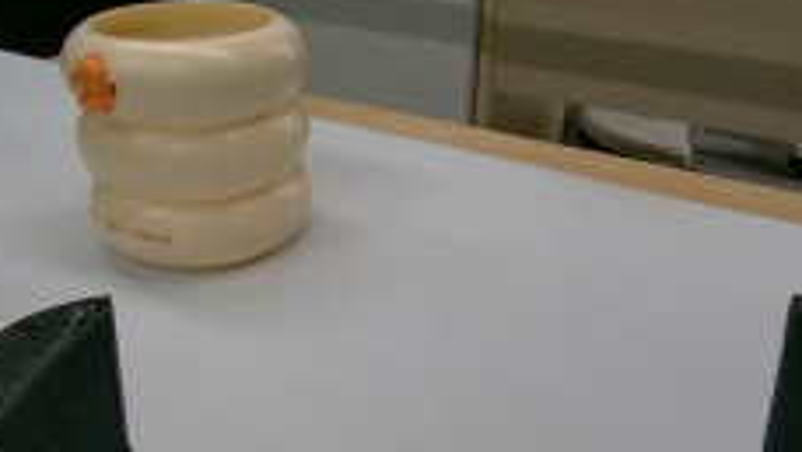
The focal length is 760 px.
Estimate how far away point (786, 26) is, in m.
1.24
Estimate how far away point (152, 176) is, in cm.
30.8
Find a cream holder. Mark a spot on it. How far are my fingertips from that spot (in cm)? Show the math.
Where the fingertips would meet: at (439, 341), depth ≈ 11.2 cm
Cream holder: at (183, 68), depth ≈ 28.8 cm
Ahead = object depth - fingertip depth = 28.8 - 11.2 = 17.6 cm
Right of the fingertips ≈ -8.3 cm
Down from the fingertips ≈ -9.1 cm
Total distance = √(ahead² + right² + down²) = √(17.6² + (-8.3)² + (-9.1)²) = 21.5 cm
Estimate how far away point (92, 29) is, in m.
0.32
